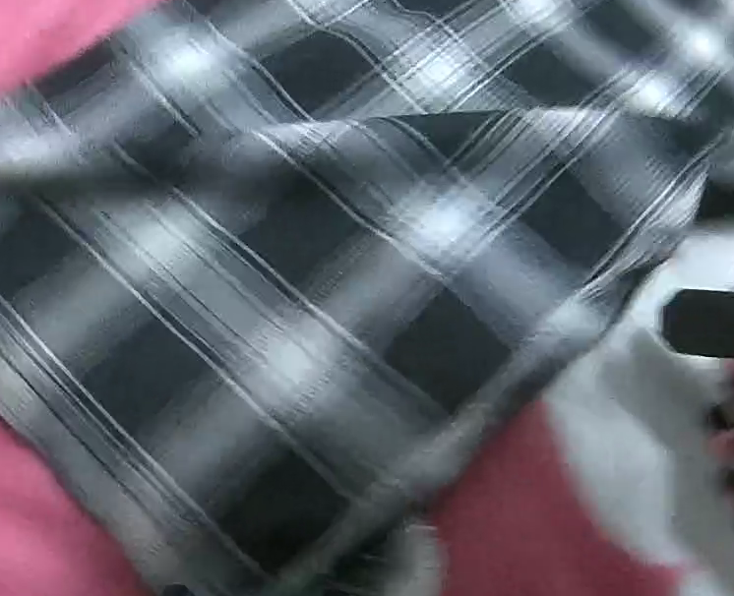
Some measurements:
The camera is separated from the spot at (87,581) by 0.173 m.
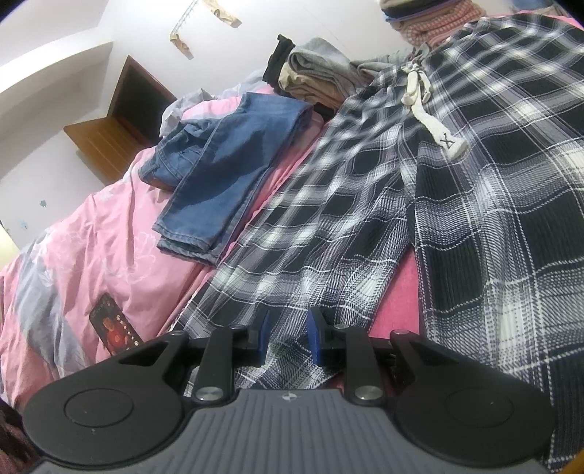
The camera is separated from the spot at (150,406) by 0.047 m.
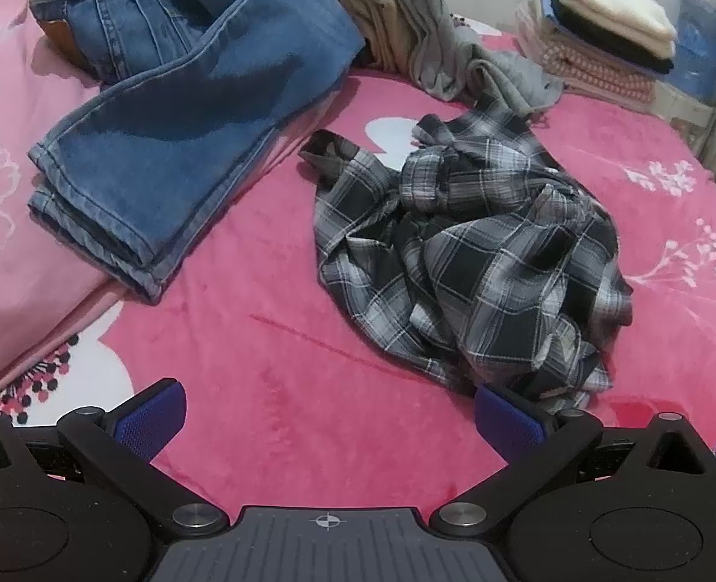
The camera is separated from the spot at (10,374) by 0.253 m.
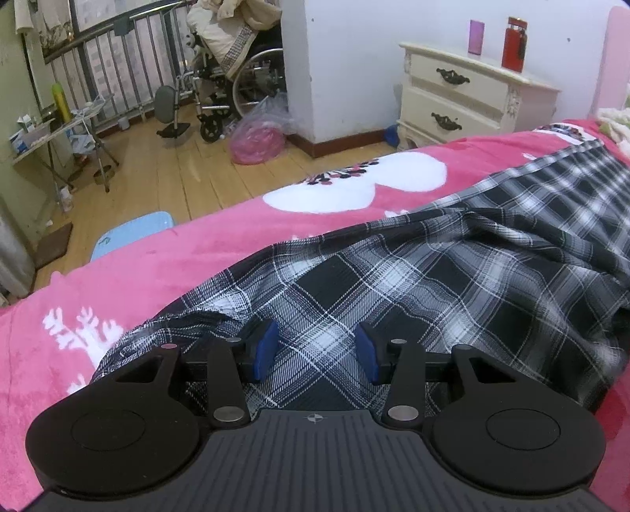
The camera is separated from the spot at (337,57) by 0.987 m.
